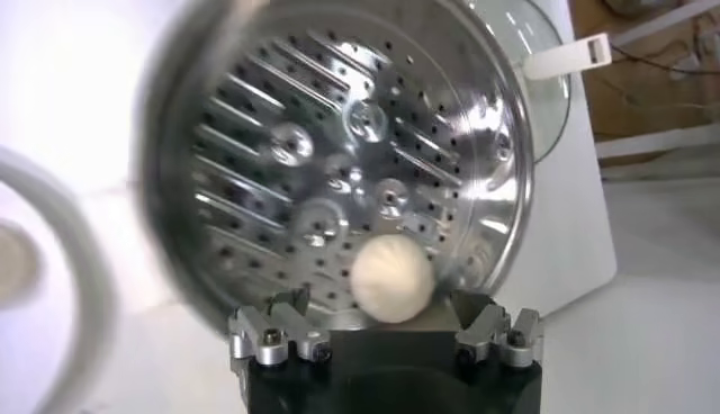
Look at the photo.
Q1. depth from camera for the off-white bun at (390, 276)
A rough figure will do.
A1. 0.32 meters

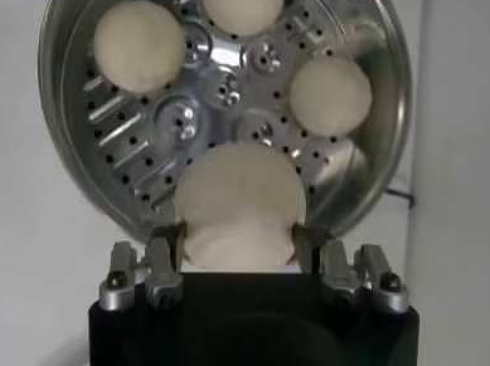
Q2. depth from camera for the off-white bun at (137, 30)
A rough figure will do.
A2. 0.33 meters

